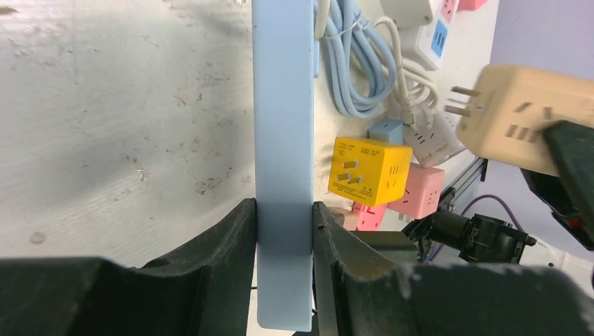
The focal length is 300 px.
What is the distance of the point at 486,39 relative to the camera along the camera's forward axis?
55.9 centimetres

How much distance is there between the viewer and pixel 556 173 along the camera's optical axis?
0.180 metres

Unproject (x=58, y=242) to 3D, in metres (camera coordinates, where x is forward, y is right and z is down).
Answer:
(0.168, -0.133, 0.040)

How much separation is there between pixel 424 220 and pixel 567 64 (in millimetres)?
413

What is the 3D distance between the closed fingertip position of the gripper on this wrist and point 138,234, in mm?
113

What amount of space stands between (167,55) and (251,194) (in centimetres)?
12.3

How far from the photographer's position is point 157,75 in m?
0.183

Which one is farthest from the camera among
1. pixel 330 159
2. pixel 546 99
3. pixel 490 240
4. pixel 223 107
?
pixel 490 240

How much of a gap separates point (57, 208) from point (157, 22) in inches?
4.66

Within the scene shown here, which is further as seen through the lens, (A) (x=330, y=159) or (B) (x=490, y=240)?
(B) (x=490, y=240)

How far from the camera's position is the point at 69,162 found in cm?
16.2

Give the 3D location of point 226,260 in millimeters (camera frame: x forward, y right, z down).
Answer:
(77, -17, 22)

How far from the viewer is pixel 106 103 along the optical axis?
167 millimetres

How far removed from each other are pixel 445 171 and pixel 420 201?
0.253 meters

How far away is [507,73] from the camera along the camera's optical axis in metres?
0.175

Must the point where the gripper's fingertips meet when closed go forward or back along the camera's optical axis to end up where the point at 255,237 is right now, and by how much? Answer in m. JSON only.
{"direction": "back", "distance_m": 0.054}

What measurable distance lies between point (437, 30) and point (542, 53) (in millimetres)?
410

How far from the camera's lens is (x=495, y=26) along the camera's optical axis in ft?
2.065

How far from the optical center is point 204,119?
0.211m

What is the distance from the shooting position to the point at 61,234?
0.551ft

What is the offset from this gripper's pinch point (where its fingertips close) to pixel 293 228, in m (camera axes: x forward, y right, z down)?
(-0.010, 0.004, 0.009)

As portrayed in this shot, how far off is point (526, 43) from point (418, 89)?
16.83 inches

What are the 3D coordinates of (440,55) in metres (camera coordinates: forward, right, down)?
(0.371, 0.180, -0.144)

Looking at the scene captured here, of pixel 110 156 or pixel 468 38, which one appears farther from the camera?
pixel 468 38

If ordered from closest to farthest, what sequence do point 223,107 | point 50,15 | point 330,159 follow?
point 50,15 → point 223,107 → point 330,159

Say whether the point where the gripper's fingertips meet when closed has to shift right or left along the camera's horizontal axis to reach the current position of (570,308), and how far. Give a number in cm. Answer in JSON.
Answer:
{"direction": "right", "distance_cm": 3.4}

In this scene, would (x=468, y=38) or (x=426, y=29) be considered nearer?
(x=426, y=29)
